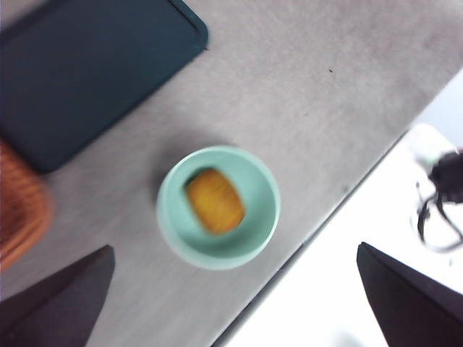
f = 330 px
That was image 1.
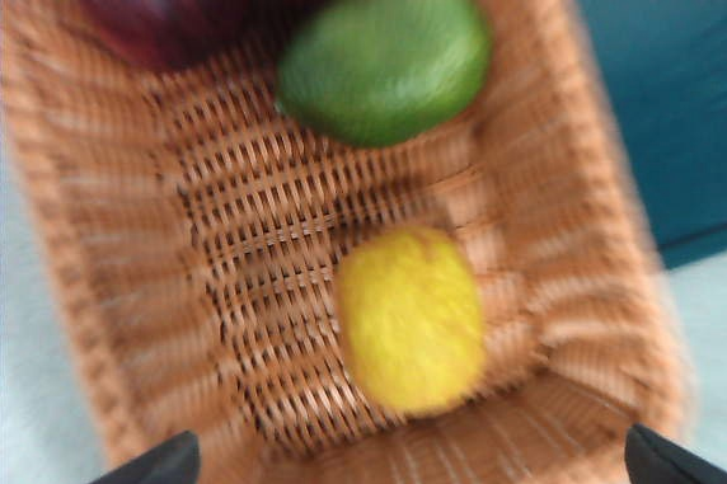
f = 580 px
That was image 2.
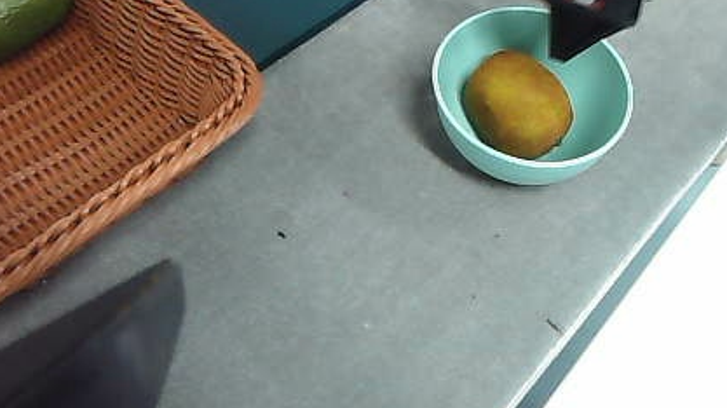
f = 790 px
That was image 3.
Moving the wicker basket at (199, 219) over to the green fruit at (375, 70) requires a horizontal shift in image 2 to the right.
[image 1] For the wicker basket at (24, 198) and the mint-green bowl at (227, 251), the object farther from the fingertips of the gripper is the wicker basket.
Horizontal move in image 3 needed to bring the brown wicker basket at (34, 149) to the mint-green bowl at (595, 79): right.
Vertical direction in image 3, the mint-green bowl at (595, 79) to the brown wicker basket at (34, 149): down.
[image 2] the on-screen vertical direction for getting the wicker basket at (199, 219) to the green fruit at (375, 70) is up
